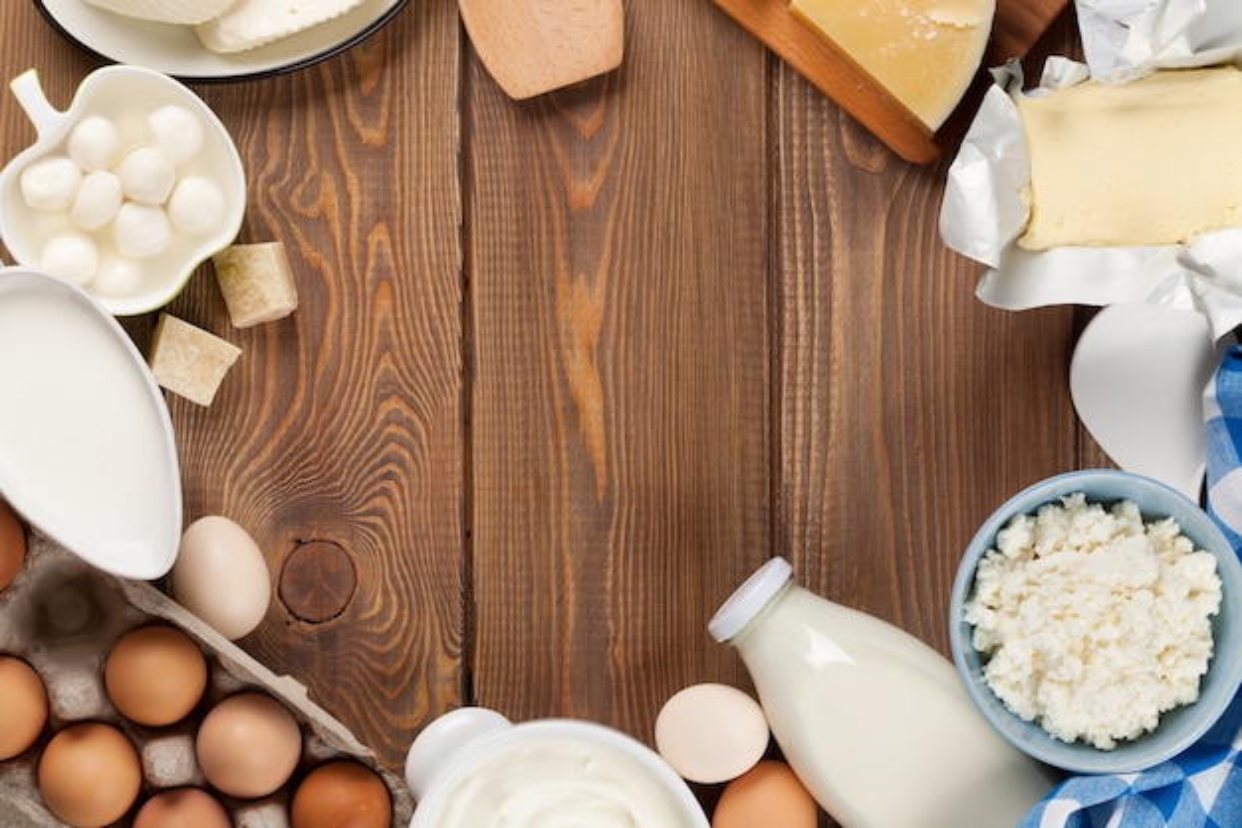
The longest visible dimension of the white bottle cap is 4.4 centimeters.
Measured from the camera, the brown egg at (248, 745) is 98.9 centimeters away.
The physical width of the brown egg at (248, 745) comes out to 4.3 centimeters.
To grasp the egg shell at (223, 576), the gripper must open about 4.3 centimeters.
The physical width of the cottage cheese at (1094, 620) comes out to 10.1 centimeters.
